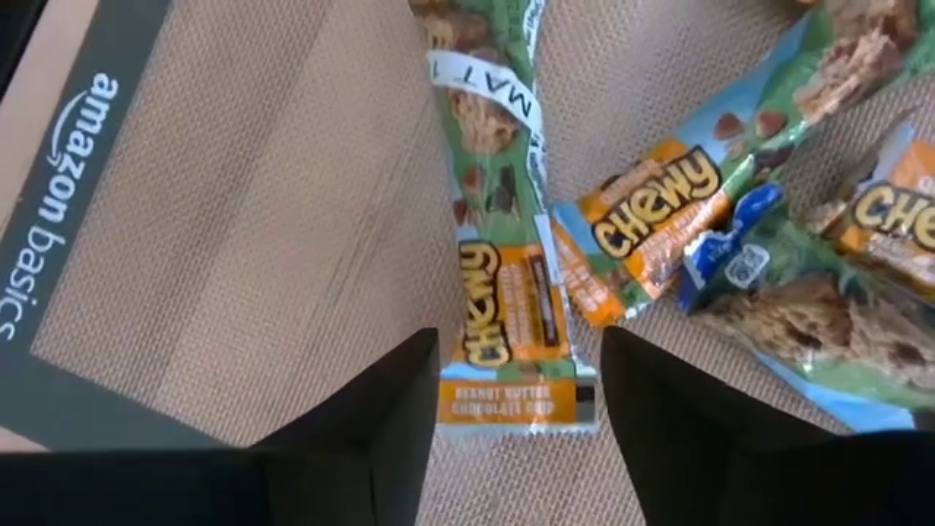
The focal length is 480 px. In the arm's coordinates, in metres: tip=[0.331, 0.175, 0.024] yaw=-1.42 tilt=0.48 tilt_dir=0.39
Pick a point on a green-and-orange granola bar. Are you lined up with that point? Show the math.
Green-and-orange granola bar: at (503, 316)
Going straight down, the gripper lands at: (523, 343)
Error right in the image ≈ -0.004 m
Error up in the image ≈ 0.007 m
Image right, in the arm's axes = (cos(yaw), sin(yaw)) = (cos(-1.42), sin(-1.42)) = (0.150, -0.989)
Image up, in the arm's axes = (-sin(yaw), cos(yaw)) = (0.989, 0.150)
Move = error right × image right + error up × image up = -0.004 × (0.150, -0.989) + 0.007 × (0.989, 0.150) = (0.006, 0.005) m
Target = tip + move = (0.331, 0.175) + (0.006, 0.005) = (0.337, 0.180) m
Distance to move = √(0.006² + 0.005²) = 0.008 m
Lined up (within 0.02 m)? 0.008 < 0.02, so yes
